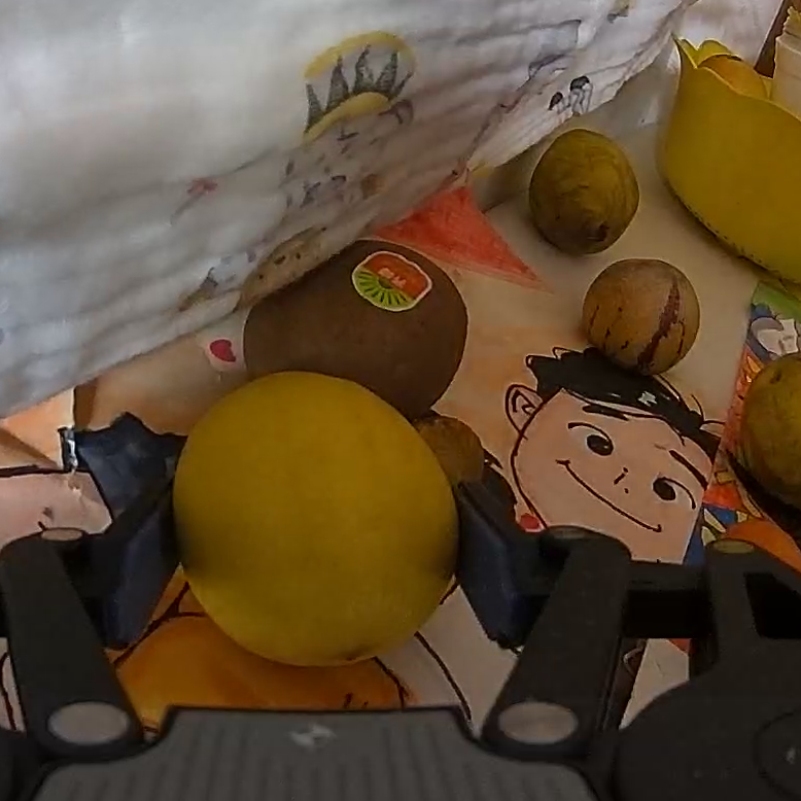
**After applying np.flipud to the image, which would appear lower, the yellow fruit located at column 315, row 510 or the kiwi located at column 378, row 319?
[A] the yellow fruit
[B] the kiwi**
[B] the kiwi

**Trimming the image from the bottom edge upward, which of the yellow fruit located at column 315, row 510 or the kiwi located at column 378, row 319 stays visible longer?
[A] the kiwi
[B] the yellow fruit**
[A] the kiwi

